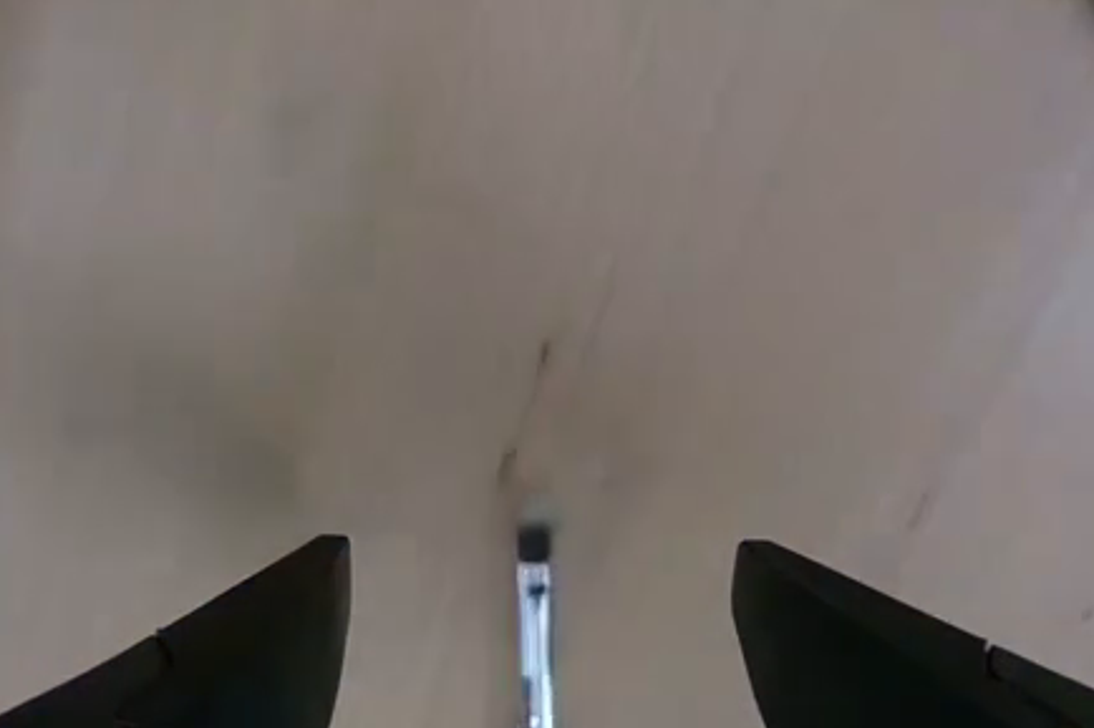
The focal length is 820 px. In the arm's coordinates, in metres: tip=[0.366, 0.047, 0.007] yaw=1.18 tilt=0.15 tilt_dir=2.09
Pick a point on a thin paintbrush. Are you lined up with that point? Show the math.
Thin paintbrush: at (530, 701)
Spot straight below the gripper: (523, 539)
Offset right in the picture ≈ 0.001 m
Offset up in the picture ≈ -0.027 m
Picture right, in the arm's axes = (cos(yaw), sin(yaw)) = (cos(1.18), sin(1.18)) = (0.381, 0.925)
Picture up, in the arm's axes = (-sin(yaw), cos(yaw)) = (-0.925, 0.381)
Move = offset right × picture right + offset up × picture up = 0.001 × (0.381, 0.925) + (-0.027) × (-0.925, 0.381) = (0.025, -0.009) m
Goal = tip + move = (0.366, 0.047) + (0.025, -0.009) = (0.391, 0.038) m
Length of the move = √(0.025² + (-0.009)²) = 0.027 m
Lined up (within 0.02 m)? 0.027 ≥ 0.02, so no
